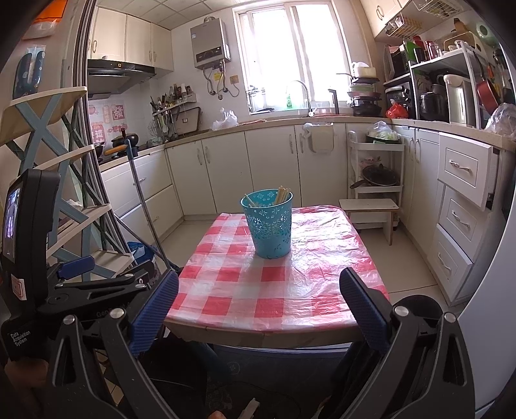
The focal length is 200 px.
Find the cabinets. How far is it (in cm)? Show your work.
Position in the image: (271, 161)
Edges: (251, 170), (298, 165)
Apparent size = √((298 − 251)² + (170 − 165)²) = 47 px
True size ≈ 36.2 cm
Depth = focal length × true size ÷ apparent size = 200 × 36.2 ÷ 47 = 154.0 cm
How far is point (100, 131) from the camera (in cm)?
128.4
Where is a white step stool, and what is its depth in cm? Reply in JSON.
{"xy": [369, 207], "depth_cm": 106.2}
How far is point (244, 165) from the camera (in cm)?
150.7
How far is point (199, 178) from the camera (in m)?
1.633
